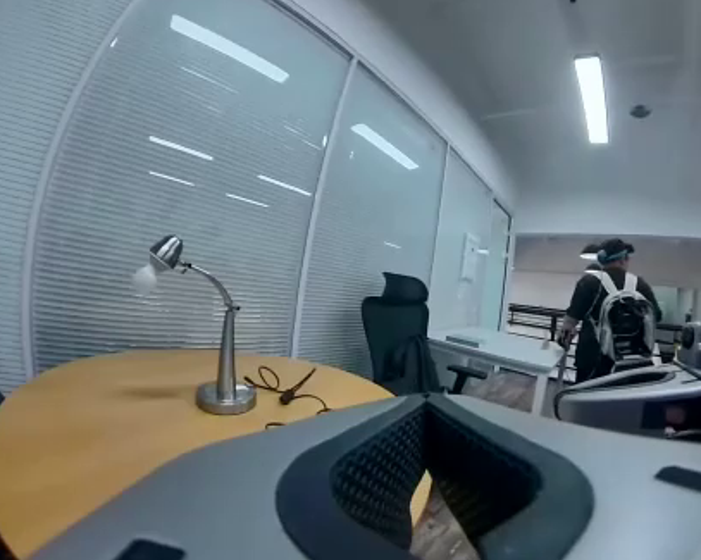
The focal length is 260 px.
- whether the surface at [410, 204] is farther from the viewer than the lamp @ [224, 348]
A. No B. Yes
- B. Yes
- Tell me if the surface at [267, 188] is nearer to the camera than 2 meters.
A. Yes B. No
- A. Yes
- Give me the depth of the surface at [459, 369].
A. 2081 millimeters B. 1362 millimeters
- B. 1362 millimeters
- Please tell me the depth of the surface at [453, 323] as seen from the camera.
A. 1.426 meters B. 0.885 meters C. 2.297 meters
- C. 2.297 meters
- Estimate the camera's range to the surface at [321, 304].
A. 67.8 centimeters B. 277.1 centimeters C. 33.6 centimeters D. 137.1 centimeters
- D. 137.1 centimeters
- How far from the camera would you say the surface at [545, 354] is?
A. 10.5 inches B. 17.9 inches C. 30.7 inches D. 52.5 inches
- D. 52.5 inches
